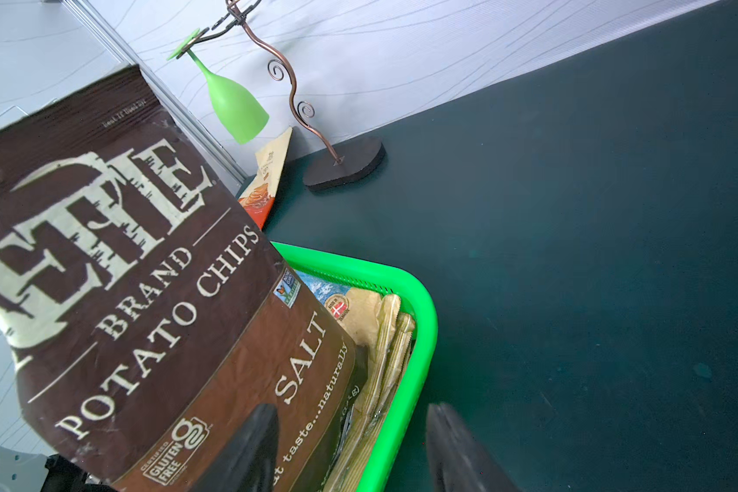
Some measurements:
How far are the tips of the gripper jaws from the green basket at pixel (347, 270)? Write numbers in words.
Two hundred fifty-five millimetres
